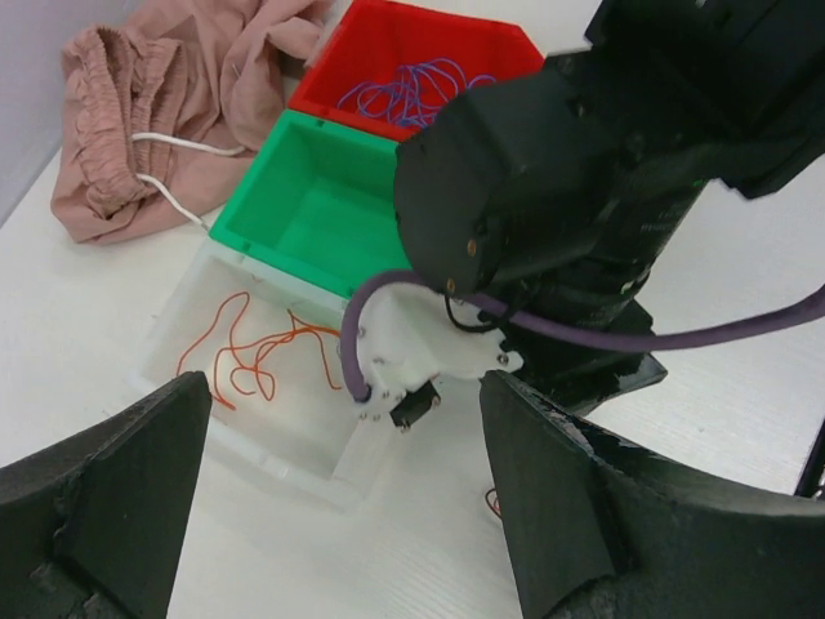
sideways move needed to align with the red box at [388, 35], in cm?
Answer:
3.7 cm to the right, approximately.
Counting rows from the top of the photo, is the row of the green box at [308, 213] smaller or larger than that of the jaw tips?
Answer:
The row number is smaller for the green box at [308, 213].
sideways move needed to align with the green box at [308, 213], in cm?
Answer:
3.2 cm to the left, approximately.
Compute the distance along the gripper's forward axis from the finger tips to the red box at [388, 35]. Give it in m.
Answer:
Approx. 0.392 m.
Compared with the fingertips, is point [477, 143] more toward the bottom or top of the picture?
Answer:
Point [477, 143] is closer to the top edge than the fingertips.
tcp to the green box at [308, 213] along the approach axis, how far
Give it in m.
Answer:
The green box at [308, 213] is 0.295 m ahead.
